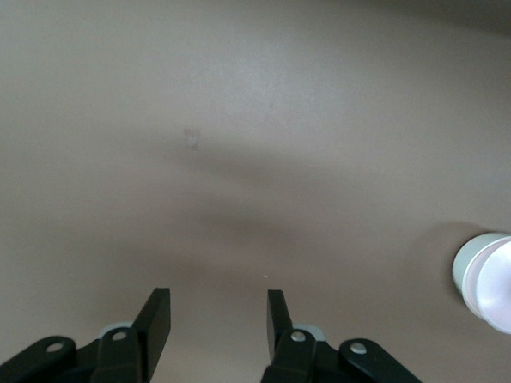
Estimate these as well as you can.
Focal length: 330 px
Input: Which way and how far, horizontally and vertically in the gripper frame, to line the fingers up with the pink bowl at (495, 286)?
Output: Move the gripper 34.1 centimeters right and 9.7 centimeters down.
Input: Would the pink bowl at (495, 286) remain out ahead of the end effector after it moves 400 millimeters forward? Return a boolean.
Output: false
